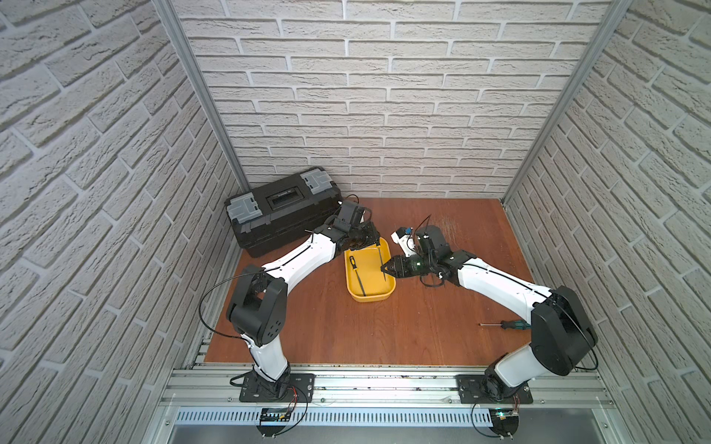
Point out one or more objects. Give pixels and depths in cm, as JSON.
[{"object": "black plastic toolbox", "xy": [262, 220], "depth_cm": 92.9}]
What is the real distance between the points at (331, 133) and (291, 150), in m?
0.184
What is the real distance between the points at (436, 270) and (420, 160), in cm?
59.6
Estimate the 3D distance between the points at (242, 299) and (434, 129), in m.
0.865
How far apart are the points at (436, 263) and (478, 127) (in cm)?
61.9
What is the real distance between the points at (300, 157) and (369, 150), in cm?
28.9
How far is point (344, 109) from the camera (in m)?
0.949
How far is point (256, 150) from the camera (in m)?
1.081
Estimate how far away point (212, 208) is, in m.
0.970
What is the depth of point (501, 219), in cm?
116.5
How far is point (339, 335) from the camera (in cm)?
85.2
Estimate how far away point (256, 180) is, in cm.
120.5
